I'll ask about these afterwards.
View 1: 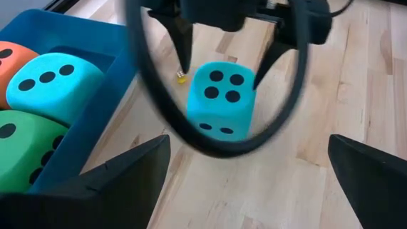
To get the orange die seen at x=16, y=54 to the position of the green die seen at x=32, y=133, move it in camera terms 6.5 centimetres to the right, 9.3 centimetres down and 5.2 centimetres back.
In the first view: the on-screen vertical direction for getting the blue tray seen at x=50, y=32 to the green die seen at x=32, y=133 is down
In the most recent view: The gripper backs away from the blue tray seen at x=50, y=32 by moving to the right.
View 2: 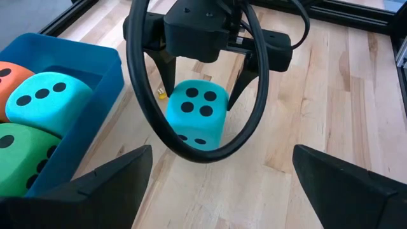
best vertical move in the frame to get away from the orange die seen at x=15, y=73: down
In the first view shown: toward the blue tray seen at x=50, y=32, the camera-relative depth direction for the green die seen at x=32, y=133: farther
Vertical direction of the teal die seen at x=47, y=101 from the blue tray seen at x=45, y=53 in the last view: down
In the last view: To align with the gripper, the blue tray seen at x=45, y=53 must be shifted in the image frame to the right.
